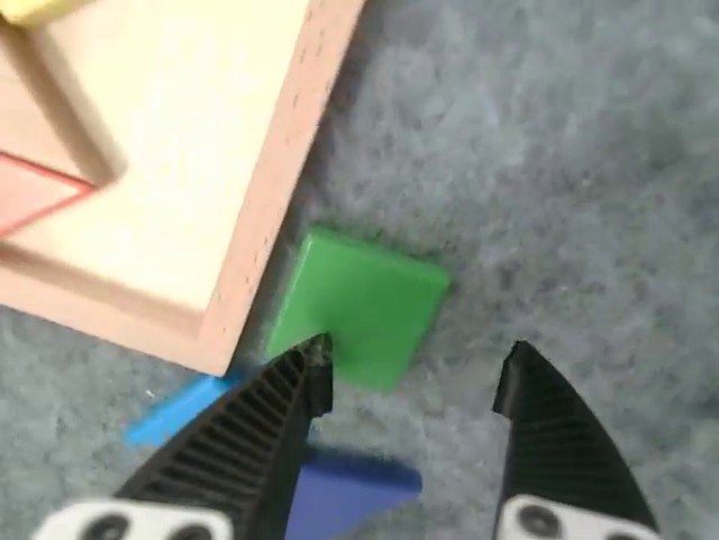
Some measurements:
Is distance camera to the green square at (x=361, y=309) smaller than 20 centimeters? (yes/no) Yes
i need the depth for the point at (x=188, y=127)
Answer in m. Around 0.112 meters
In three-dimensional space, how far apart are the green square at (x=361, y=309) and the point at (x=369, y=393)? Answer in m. Around 0.032 meters
